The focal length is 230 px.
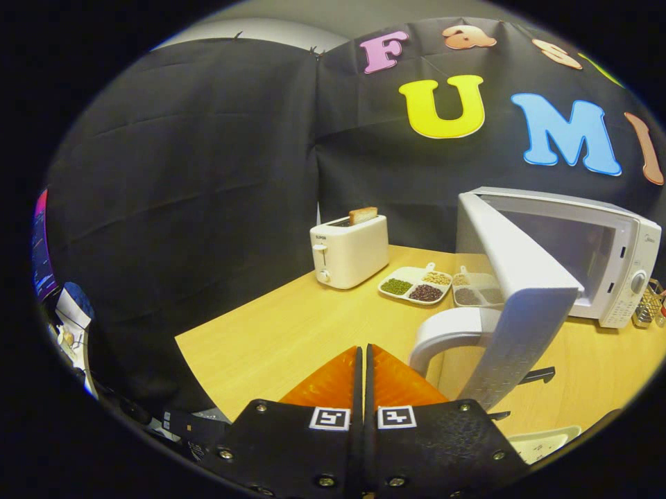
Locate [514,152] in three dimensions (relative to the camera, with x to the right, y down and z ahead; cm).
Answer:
(53.2, -35.4, 46.4)

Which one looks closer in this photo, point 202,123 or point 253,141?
point 202,123

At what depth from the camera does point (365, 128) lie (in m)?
0.779

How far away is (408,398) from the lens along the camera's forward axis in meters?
0.075

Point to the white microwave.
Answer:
(617, 270)

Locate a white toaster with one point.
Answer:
[349, 251]

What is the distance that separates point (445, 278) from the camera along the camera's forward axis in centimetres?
50.6

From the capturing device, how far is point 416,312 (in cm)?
41.2

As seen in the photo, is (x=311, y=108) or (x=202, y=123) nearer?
(x=202, y=123)

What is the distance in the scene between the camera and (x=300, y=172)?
937mm

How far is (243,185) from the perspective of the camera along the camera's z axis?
79.2 cm

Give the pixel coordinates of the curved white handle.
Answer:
(446, 337)

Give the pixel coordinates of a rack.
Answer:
(658, 299)

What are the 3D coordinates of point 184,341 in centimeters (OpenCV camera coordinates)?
(-35.3, 23.0, 39.7)

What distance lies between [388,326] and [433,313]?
0.095 metres

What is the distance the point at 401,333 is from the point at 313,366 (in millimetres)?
168

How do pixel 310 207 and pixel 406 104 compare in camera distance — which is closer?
pixel 406 104

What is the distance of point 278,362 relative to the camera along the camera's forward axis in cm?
33.0

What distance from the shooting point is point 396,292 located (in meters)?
0.494

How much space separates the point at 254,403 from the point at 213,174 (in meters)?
0.849

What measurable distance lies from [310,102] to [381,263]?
916 mm

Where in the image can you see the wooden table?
(282, 339)
